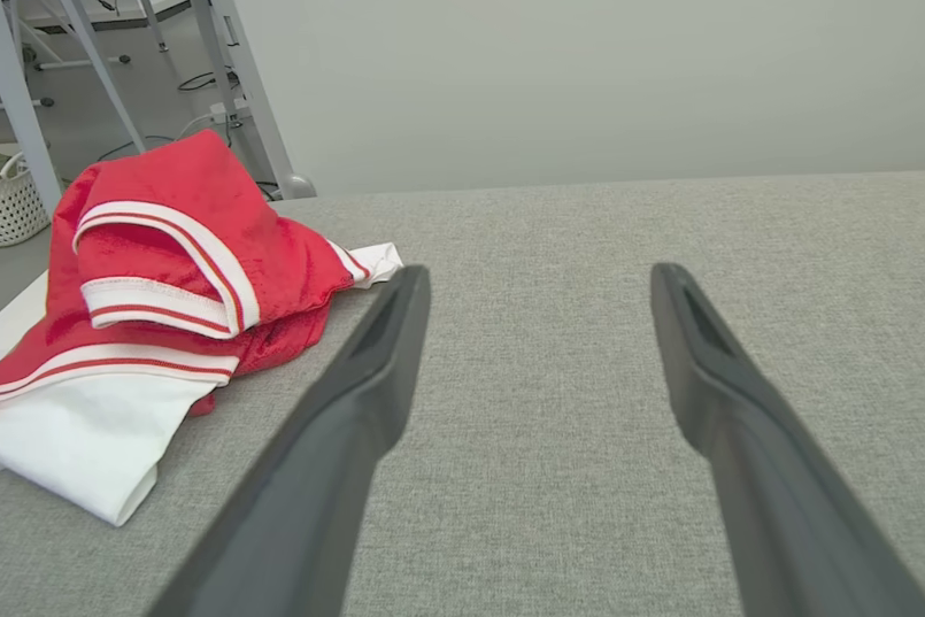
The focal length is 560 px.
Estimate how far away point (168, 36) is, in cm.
236.0
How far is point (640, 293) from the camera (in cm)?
33.6
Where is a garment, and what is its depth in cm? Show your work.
Position in the image: (191, 278)
Opposite edges: (63, 496), (258, 188)
Size in pixels = √((258 − 63)² + (496 − 188)²) = 365 px
Actual size ≈ 18.1 cm
Depth = focal length × actual size ÷ size in pixels = 560 × 18.1 ÷ 365 = 27.8 cm
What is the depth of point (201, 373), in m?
0.282
